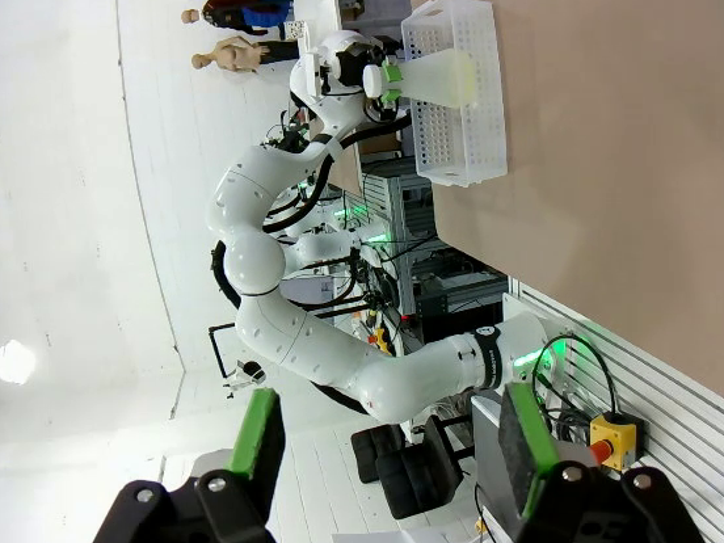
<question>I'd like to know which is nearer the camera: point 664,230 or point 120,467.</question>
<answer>point 664,230</answer>
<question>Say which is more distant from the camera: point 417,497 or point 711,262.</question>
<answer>point 417,497</answer>
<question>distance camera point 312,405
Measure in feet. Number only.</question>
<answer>12.2</answer>
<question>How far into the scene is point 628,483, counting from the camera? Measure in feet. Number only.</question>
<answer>0.3</answer>
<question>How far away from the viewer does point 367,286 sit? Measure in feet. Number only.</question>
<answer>8.0</answer>
